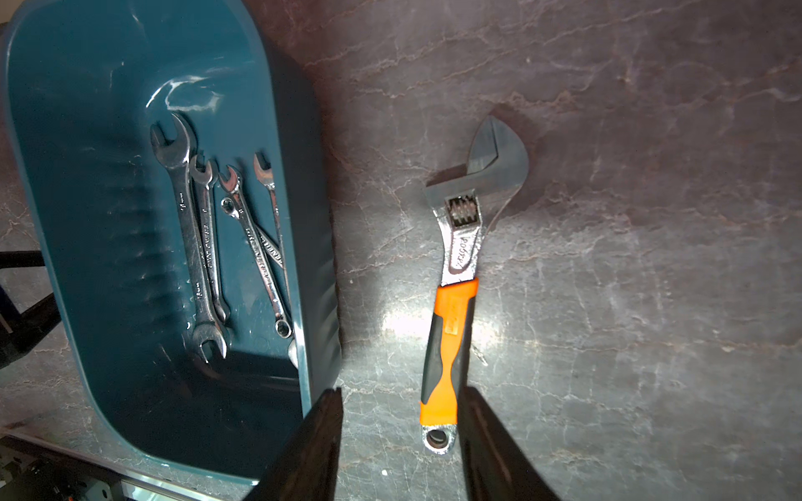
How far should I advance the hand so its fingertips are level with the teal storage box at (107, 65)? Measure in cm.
13.3

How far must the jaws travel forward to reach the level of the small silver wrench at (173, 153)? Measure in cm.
14.3

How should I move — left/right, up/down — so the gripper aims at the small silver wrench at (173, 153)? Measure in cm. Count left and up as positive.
(+16.1, +5.4)

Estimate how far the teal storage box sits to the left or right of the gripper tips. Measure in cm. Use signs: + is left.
+17.7

